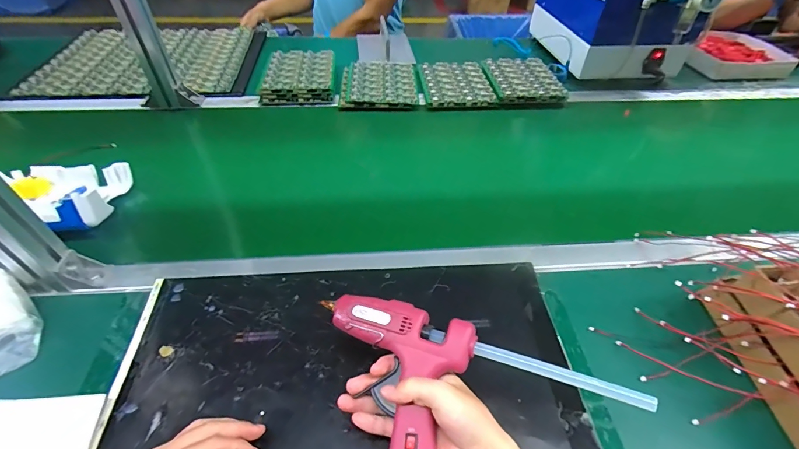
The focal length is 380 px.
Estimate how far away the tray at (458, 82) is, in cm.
85.8
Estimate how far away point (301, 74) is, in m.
0.84
